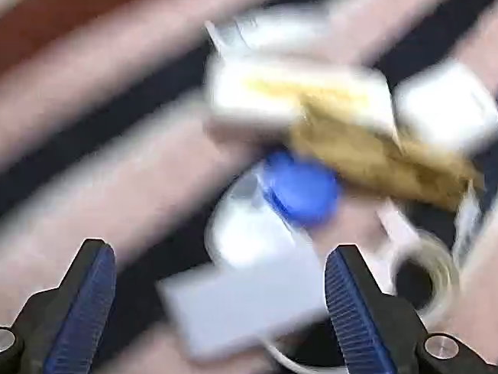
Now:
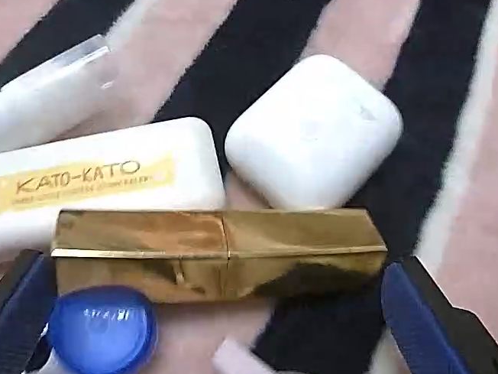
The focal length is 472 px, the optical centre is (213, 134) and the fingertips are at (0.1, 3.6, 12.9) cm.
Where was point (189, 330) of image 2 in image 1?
[357, 206]
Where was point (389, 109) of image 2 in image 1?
[497, 113]
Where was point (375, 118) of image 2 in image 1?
[487, 113]
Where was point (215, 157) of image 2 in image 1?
[390, 104]
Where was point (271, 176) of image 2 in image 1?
[419, 129]
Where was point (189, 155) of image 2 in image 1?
[376, 98]
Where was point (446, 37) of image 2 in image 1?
out of view
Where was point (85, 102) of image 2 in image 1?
[305, 44]
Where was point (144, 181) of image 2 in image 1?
[348, 103]
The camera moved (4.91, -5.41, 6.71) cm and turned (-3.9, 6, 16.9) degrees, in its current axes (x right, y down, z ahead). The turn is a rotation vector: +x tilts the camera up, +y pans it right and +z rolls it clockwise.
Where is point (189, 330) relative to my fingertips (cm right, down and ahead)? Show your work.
In image 1: (357, 206)
Lens distortion: large, but it has little effect on this depth
Without the rotation = (357, 206) rotated by (3.9, -6, -16.9) degrees = (314, 136)
Shift in y = 136 − 330 = -194 px
Pixels from centre = 136 − 134 = 2 px
Depth = (focal length × move down − pixels from centre × move ahead) ÷ shift = (472 × (-5.41) − 2 × 6.71) ÷ (-194) = (-2553.52 − 13.42) ÷ (-194) = -2566.94 ÷ (-194) = 13.2 cm
Right of the camera ≈ -0.7 cm
Down from the camera ≈ 5.8 cm
Offset = (right, down, depth) − fingertips = (-0.7, 5.8, 13.2) − (0.1, 3.6, 12.9) = (-0.8, 2.2, 0.3) cm
If I closed now, would that point be between the fingertips? no
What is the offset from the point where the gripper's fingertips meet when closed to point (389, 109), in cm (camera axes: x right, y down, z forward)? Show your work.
In image 1: (497, 113)
Lens distortion: too large to triangulate
Estimated depth ≈ 14.3 cm
Right of the camera ≈ 5.6 cm
Down from the camera ≈ -0.8 cm
Offset = (right, down, depth) − fingertips = (5.6, -0.8, 14.3) − (0.1, 3.6, 12.9) = (5.5, -4.4, 1.4) cm
If I closed now, would that point be between the fingertips? no
